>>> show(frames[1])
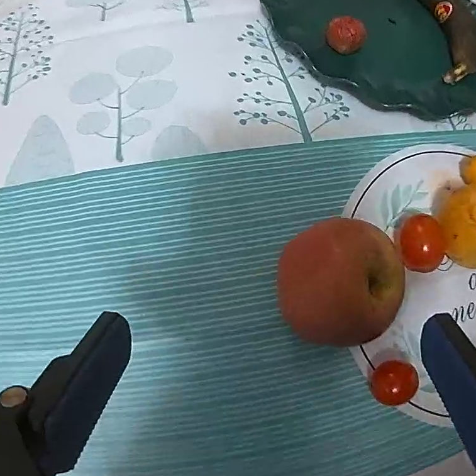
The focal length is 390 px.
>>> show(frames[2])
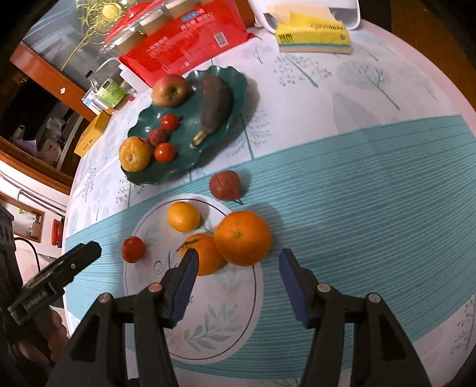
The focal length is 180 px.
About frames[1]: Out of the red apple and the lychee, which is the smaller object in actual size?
lychee
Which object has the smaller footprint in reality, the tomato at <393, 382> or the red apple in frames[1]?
tomato
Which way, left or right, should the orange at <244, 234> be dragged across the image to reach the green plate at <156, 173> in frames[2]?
left
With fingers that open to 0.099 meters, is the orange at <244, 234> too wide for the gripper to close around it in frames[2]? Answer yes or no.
no
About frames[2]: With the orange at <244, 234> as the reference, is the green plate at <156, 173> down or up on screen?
up
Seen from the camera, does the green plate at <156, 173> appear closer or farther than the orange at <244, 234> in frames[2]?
farther
